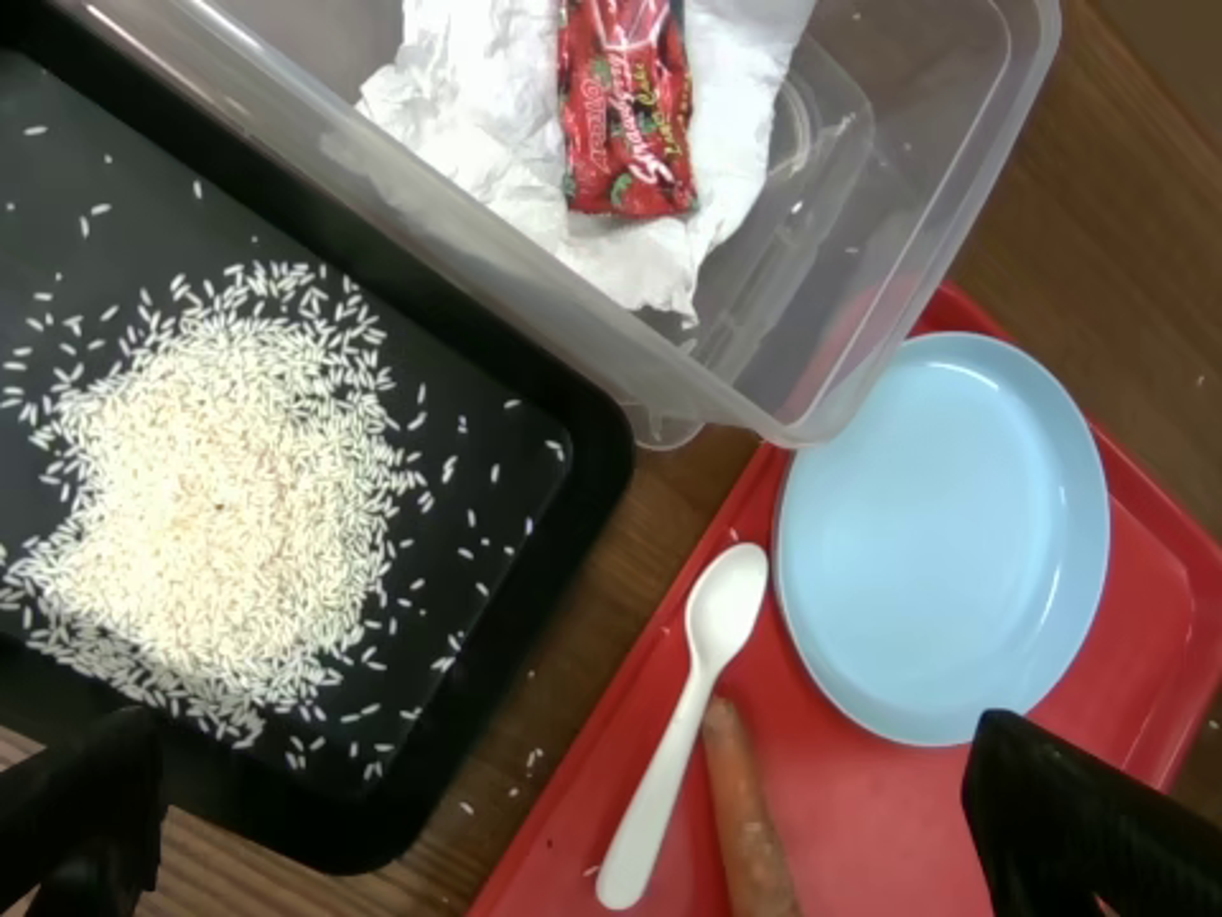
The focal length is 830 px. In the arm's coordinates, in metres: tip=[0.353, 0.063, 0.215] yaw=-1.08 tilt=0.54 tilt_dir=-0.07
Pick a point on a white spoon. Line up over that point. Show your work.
White spoon: pixel (726, 597)
Where the gripper would land: (383, 548)
Offset right in the image ≈ 0.140 m
Offset up in the image ≈ -0.023 m
Image right, in the arm's axes = (cos(yaw), sin(yaw)) = (cos(-1.08), sin(-1.08)) = (0.471, -0.882)
Image up, in the arm's axes = (-sin(yaw), cos(yaw)) = (0.882, 0.471)
Move = offset right × image right + offset up × image up = 0.140 × (0.471, -0.882) + (-0.023) × (0.882, 0.471) = (0.046, -0.134) m
Target = tip + move = (0.353, 0.063) + (0.046, -0.134) = (0.399, -0.071) m
Length of the move = √(0.046² + (-0.134)²) = 0.142 m
Already lined up (within 0.02 m)? 0.142 ≥ 0.02, so no
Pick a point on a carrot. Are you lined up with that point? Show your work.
Carrot: pixel (749, 839)
Where the gripper would land: (383, 548)
Offset right in the image ≈ 0.146 m
Offset up in the image ≈ -0.121 m
Image right, in the arm's axes = (cos(yaw), sin(yaw)) = (cos(-1.08), sin(-1.08)) = (0.471, -0.882)
Image up, in the arm's axes = (-sin(yaw), cos(yaw)) = (0.882, 0.471)
Move = offset right × image right + offset up × image up = 0.146 × (0.471, -0.882) + (-0.121) × (0.882, 0.471) = (-0.038, -0.186) m
Target = tip + move = (0.353, 0.063) + (-0.038, -0.186) = (0.315, -0.123) m
Length of the move = √((-0.038)² + (-0.186)²) = 0.190 m
Lined up (within 0.02 m)? 0.190 ≥ 0.02, so no
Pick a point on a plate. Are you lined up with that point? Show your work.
Plate: pixel (940, 536)
Where the gripper would land: (383, 548)
Offset right in the image ≈ 0.255 m
Offset up in the image ≈ 0.001 m
Image right, in the arm's axes = (cos(yaw), sin(yaw)) = (cos(-1.08), sin(-1.08)) = (0.471, -0.882)
Image up, in the arm's axes = (-sin(yaw), cos(yaw)) = (0.882, 0.471)
Move = offset right × image right + offset up × image up = 0.255 × (0.471, -0.882) + 0.001 × (0.882, 0.471) = (0.121, -0.224) m
Target = tip + move = (0.353, 0.063) + (0.121, -0.224) = (0.474, -0.161) m
Length of the move = √(0.121² + (-0.224)²) = 0.255 m
Lined up (within 0.02 m)? 0.255 ≥ 0.02, so no
